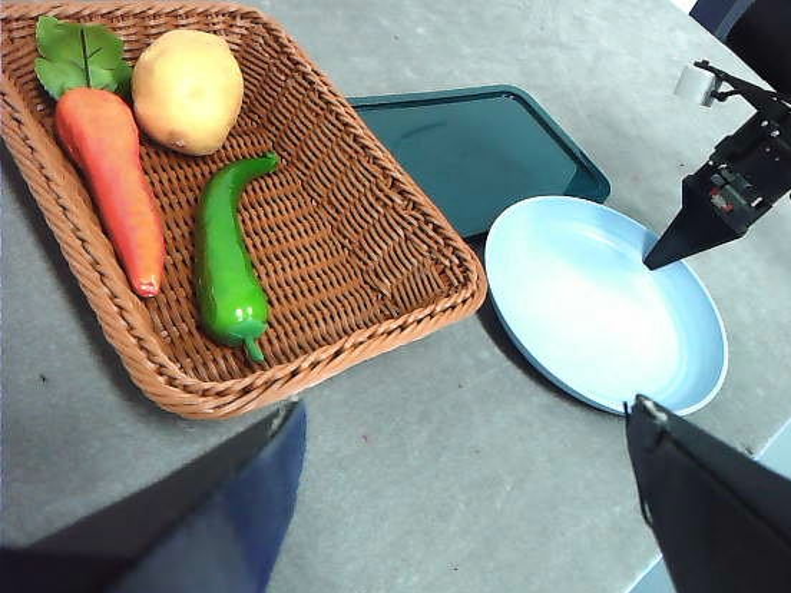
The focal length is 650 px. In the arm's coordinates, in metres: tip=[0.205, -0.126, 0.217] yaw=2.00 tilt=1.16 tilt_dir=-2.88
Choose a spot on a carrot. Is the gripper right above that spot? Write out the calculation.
Carrot: pixel (106, 179)
Spot straight below the gripper: below the picture
Gap right in the picture: about -0.148 m
Gap up in the picture: about 0.212 m
Picture right, in the arm's axes = (cos(yaw), sin(yaw)) = (cos(2.00), sin(2.00)) = (-0.416, 0.909)
Picture up, in the arm's axes = (-sin(yaw), cos(yaw)) = (-0.909, -0.416)
Move = gap right * picture right + gap up * picture up = -0.148 * (-0.416, 0.909) + 0.212 * (-0.909, -0.416) = (-0.131, -0.223) m
New position = tip + move = (0.205, -0.126) + (-0.131, -0.223) = (0.074, -0.349) m
Length of the move = sqrt((-0.131)^2 + (-0.223)^2) = 0.259 m
Lined up (within 0.02 m)? 0.259 >= 0.02, so no
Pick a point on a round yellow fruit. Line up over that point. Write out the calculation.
Round yellow fruit: pixel (185, 85)
Spot straight below the gripper: below the picture
Gap right in the picture: about -0.129 m
Gap up in the picture: about 0.281 m
Picture right, in the arm's axes = (cos(yaw), sin(yaw)) = (cos(2.00), sin(2.00)) = (-0.416, 0.909)
Picture up, in the arm's axes = (-sin(yaw), cos(yaw)) = (-0.909, -0.416)
Move = gap right * picture right + gap up * picture up = -0.129 * (-0.416, 0.909) + 0.281 * (-0.909, -0.416) = (-0.202, -0.234) m
New position = tip + move = (0.205, -0.126) + (-0.202, -0.234) = (0.003, -0.360) m
Length of the move = sqrt((-0.202)^2 + (-0.234)^2) = 0.309 m
Lined up before moving (within 0.02 m)? 0.309 >= 0.02, so no
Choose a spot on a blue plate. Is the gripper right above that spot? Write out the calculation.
Blue plate: pixel (602, 300)
Spot straight below the gripper: below the picture
Gap right in the picture: about 0.188 m
Gap up in the picture: about 0.276 m
Picture right, in the arm's axes = (cos(yaw), sin(yaw)) = (cos(2.00), sin(2.00)) = (-0.416, 0.909)
Picture up, in the arm's axes = (-sin(yaw), cos(yaw)) = (-0.909, -0.416)
Move = gap right * picture right + gap up * picture up = 0.188 * (-0.416, 0.909) + 0.276 * (-0.909, -0.416) = (-0.329, 0.056) m
New position = tip + move = (0.205, -0.126) + (-0.329, 0.056) = (-0.124, -0.070) m
Length of the move = sqrt((-0.329)^2 + 0.056^2) = 0.334 m
Lined up (within 0.02 m)? 0.334 >= 0.02, so no
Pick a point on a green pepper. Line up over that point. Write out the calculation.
Green pepper: pixel (231, 267)
Spot straight below the gripper: below the picture
Gap right in the picture: about -0.075 m
Gap up in the picture: about 0.176 m
Picture right, in the arm's axes = (cos(yaw), sin(yaw)) = (cos(2.00), sin(2.00)) = (-0.416, 0.909)
Picture up, in the arm's axes = (-sin(yaw), cos(yaw)) = (-0.909, -0.416)
Move = gap right * picture right + gap up * picture up = -0.075 * (-0.416, 0.909) + 0.176 * (-0.909, -0.416) = (-0.129, -0.141) m
New position = tip + move = (0.205, -0.126) + (-0.129, -0.141) = (0.076, -0.267) m
Length of the move = sqrt((-0.129)^2 + (-0.141)^2) = 0.191 m
Lined up before moving (within 0.02 m)? 0.191 >= 0.02, so no
